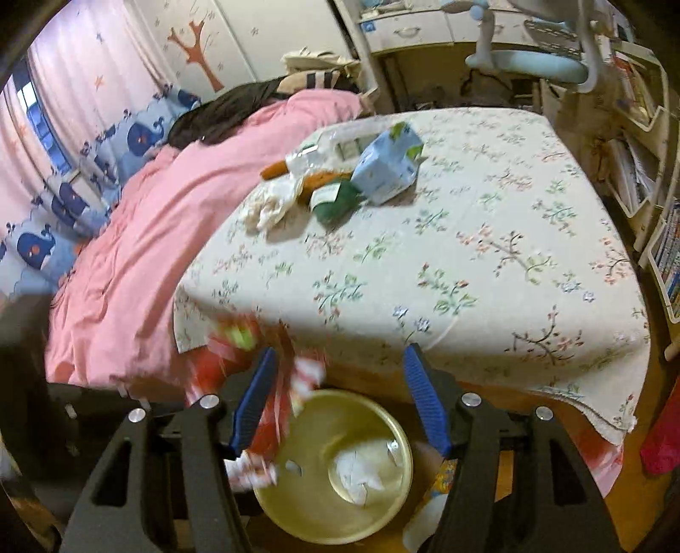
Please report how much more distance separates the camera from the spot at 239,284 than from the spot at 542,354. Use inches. 4.4 inches.
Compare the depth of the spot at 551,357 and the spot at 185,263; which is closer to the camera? The spot at 551,357.
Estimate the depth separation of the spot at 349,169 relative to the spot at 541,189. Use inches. 5.5 inches.
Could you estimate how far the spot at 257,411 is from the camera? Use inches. 3.2 inches.
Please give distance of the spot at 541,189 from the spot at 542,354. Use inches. 6.1 inches.
